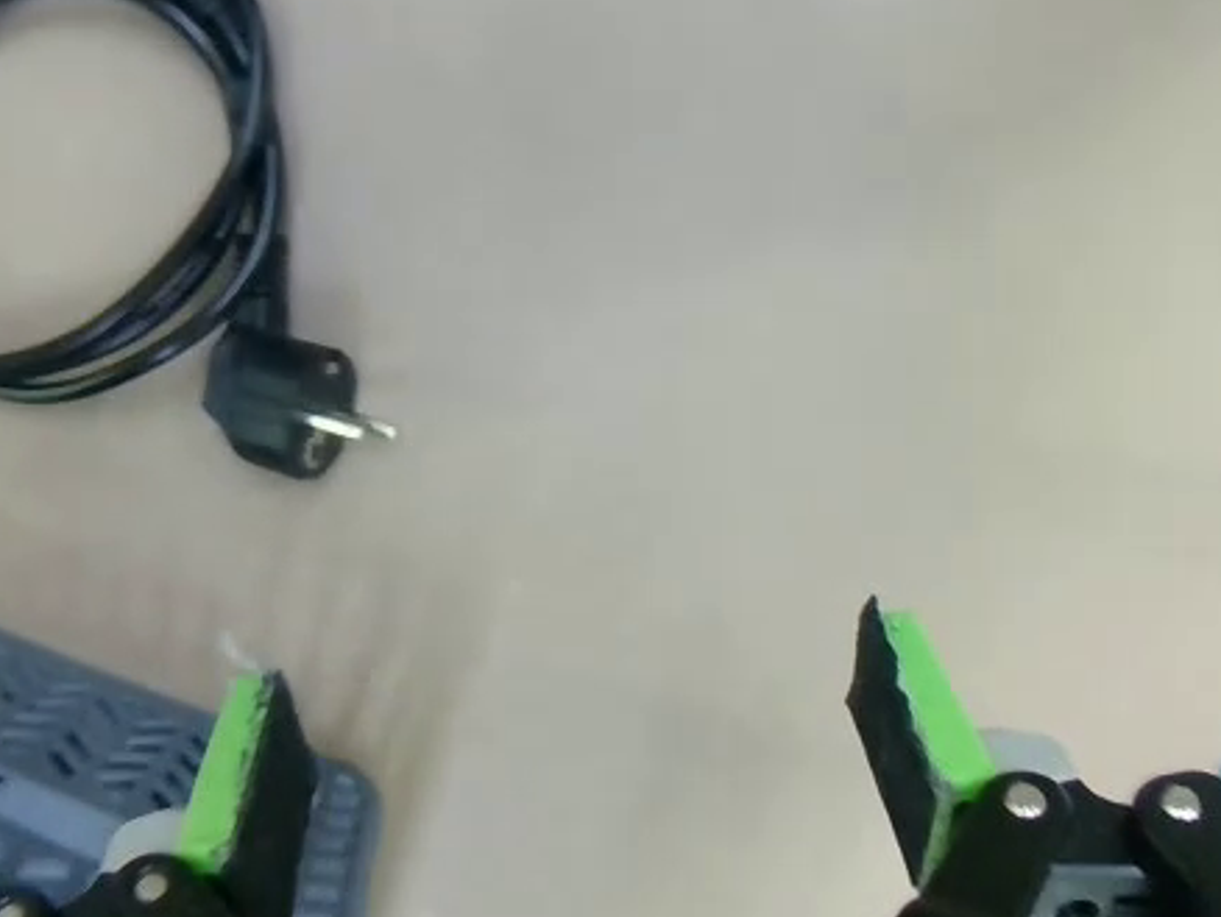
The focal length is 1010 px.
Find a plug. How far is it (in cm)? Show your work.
Pixel: (288, 411)
Edge pixels: (243, 325), (327, 469)
Size in pixels = √((327 - 243)² + (469 - 325)²) = 167 px
True size ≈ 4.7 cm
Distance = focal length × true size / size in pixels = 1010 × 4.7 / 167 = 28.4 cm
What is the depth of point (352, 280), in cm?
28.5
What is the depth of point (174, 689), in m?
0.306
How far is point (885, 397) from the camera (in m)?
0.295
